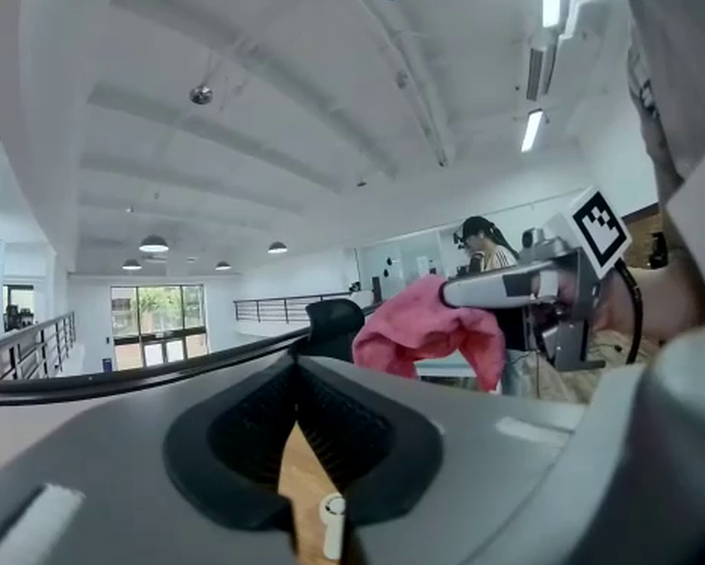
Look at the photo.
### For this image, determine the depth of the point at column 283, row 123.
Roughly 285.3cm.

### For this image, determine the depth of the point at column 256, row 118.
Roughly 259.6cm.

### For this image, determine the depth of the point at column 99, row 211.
Roughly 277.3cm.

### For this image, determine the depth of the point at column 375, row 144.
Roughly 389.0cm.

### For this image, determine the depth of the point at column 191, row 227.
Roughly 506.0cm.

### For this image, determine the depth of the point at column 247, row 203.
Roughly 491.4cm.

